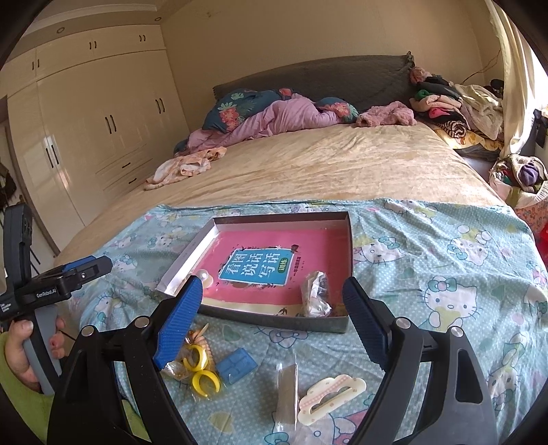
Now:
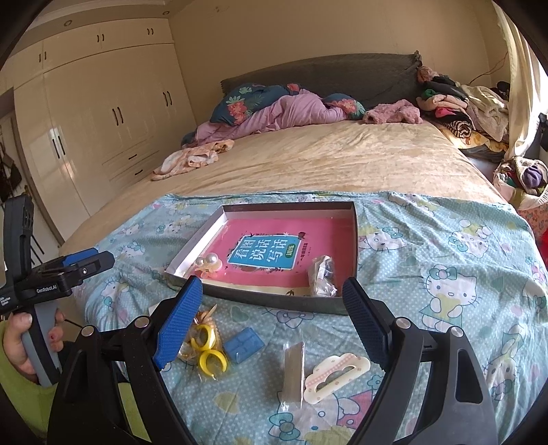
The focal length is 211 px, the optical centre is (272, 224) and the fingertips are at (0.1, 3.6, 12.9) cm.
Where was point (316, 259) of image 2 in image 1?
[310, 275]
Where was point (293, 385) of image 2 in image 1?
[287, 407]
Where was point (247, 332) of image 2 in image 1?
[239, 353]
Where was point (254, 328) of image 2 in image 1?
[247, 348]
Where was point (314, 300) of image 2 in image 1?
[307, 319]
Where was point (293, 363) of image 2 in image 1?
[286, 384]
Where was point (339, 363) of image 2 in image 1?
[334, 384]
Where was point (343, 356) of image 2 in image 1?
[338, 378]
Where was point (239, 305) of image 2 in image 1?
[230, 324]
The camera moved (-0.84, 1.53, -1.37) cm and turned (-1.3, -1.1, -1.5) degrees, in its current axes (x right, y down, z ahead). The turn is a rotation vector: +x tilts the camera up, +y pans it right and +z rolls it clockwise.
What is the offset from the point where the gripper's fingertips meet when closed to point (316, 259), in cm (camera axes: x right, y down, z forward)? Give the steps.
In image 1: (310, 275)
Lens distortion: too large to triangulate
Estimated depth ≈ 29.7 cm
Right of the camera ≈ 6.5 cm
Down from the camera ≈ 5.0 cm
Offset = (right, down, depth) - fingertips = (6.5, 5.0, 29.7) - (0.1, 3.6, 12.9) = (6.4, 1.4, 16.8) cm
Between the fingers? no
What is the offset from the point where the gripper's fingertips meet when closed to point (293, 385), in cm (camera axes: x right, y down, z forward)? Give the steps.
In image 1: (287, 407)
Lens distortion: too large to triangulate
Estimated depth ≈ 17.0 cm
Right of the camera ≈ 2.2 cm
Down from the camera ≈ 16.6 cm
Offset = (right, down, depth) - fingertips = (2.2, 16.6, 17.0) - (0.1, 3.6, 12.9) = (2.1, 13.0, 4.1) cm
Between the fingers? no
